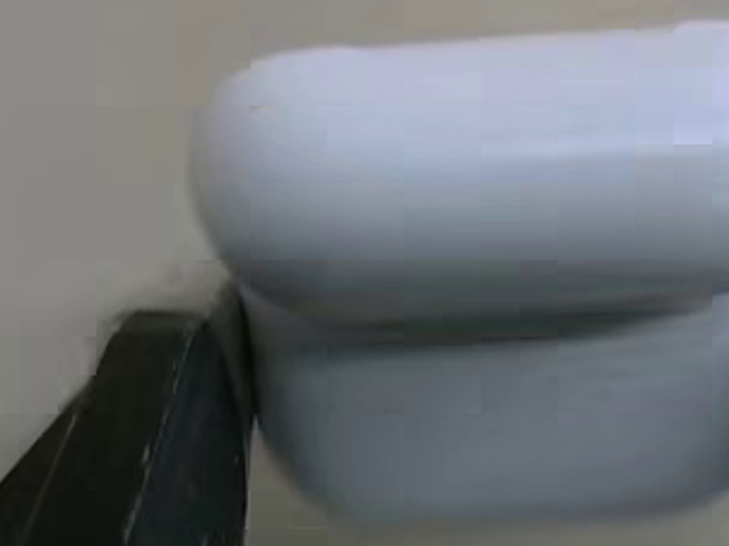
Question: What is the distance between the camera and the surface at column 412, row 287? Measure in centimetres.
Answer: 7.1 centimetres.

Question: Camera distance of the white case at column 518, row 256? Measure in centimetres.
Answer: 6.9 centimetres.

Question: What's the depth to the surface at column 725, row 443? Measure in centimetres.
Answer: 8.4 centimetres.

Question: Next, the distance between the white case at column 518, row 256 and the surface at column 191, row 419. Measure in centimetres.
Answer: 2.8 centimetres.

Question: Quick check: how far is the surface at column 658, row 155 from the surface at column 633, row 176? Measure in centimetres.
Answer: 0.2 centimetres.

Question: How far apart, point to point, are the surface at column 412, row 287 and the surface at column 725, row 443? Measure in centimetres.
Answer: 3.4 centimetres.

